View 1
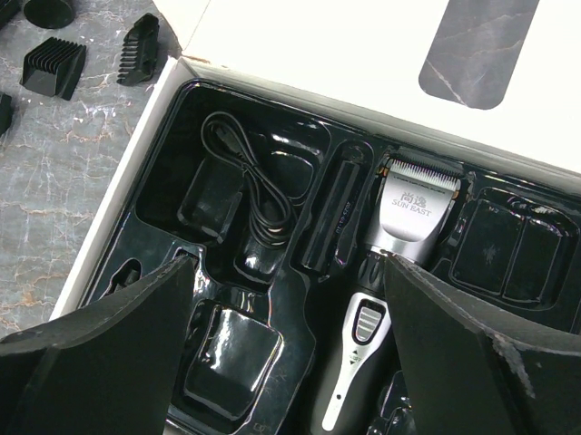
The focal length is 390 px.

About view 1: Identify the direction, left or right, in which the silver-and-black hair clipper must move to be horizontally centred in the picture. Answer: left
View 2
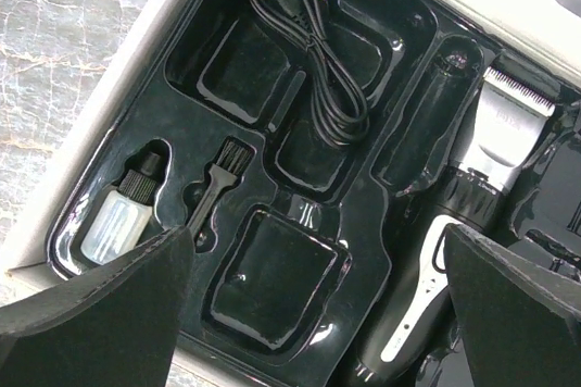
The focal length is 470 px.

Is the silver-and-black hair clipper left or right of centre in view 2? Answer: right
